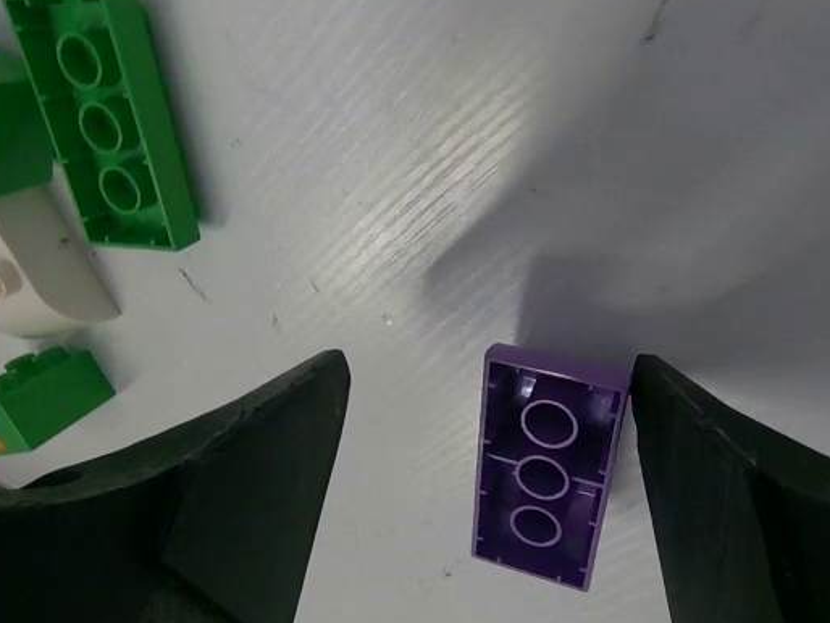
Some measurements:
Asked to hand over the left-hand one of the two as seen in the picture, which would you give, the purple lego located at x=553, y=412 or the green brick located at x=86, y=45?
the green brick
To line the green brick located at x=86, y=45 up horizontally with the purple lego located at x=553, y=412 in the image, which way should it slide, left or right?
right
